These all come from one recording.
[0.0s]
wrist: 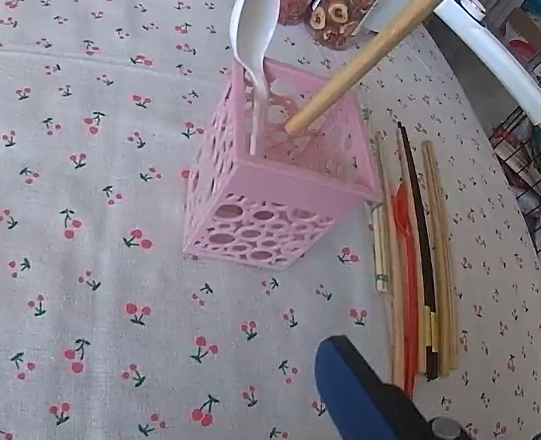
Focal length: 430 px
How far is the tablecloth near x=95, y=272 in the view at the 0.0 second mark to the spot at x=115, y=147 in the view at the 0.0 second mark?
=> 8.8 cm.
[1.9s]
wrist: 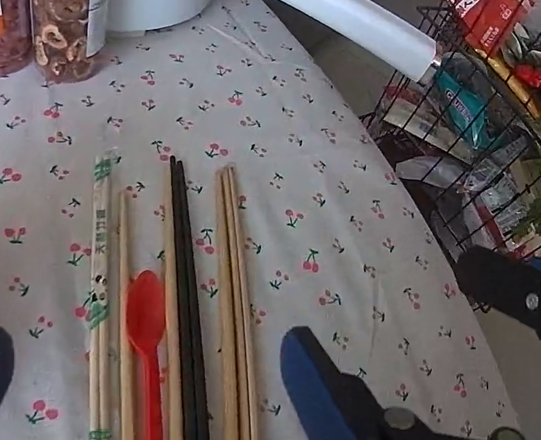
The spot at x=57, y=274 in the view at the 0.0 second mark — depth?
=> 20.8 cm.
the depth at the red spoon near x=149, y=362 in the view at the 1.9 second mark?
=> 21.0 cm.
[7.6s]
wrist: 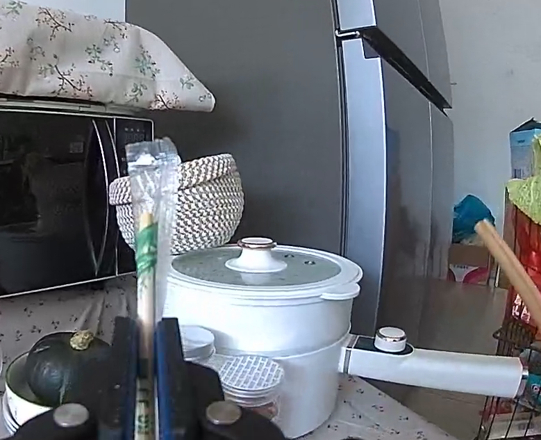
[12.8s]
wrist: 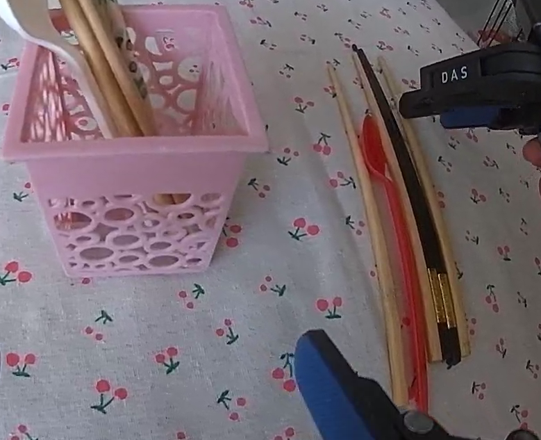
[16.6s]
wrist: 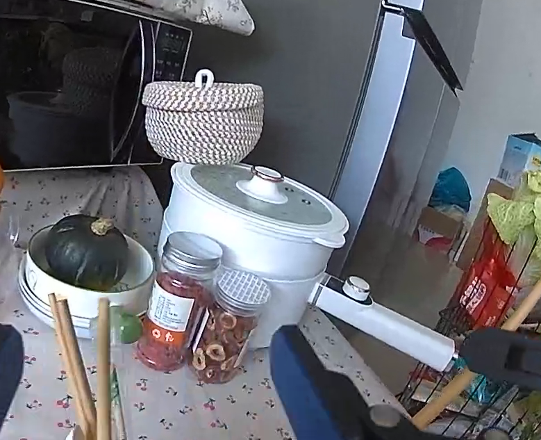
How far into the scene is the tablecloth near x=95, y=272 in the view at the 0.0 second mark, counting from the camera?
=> 21.9 cm.
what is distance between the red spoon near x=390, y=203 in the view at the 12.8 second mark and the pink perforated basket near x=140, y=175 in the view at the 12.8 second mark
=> 16.9 cm.
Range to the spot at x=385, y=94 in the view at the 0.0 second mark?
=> 44.1 cm.
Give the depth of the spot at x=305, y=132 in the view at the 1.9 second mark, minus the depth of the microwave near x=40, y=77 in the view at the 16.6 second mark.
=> -10.9 cm.
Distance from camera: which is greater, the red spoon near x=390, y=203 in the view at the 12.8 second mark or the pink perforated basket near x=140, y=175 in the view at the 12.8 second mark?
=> The red spoon.
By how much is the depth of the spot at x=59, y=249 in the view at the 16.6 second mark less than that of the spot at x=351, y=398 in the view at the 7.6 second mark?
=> 10.2 cm.
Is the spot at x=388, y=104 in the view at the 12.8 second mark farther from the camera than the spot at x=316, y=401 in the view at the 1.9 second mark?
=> Yes.
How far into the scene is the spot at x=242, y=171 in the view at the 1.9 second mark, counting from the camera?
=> 31.0 cm.
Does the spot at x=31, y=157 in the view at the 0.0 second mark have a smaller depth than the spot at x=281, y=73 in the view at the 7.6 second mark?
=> Yes.
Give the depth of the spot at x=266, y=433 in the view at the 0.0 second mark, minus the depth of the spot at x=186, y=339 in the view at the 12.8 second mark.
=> 3.6 cm.
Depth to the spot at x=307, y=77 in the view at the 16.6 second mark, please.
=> 74.8 cm.
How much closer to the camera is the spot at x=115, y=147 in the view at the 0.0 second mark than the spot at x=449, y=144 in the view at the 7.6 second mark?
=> 96.6 cm.
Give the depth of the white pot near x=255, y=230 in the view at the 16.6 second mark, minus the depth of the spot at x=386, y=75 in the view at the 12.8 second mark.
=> 11.9 cm.
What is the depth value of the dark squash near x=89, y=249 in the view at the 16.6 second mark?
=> 42.4 cm.
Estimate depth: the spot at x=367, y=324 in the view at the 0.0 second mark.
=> 28.8 cm.
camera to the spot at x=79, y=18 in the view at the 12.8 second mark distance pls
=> 12.8 cm.
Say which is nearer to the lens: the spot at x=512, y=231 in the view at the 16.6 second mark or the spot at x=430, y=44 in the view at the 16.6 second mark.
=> The spot at x=512, y=231 in the view at the 16.6 second mark.
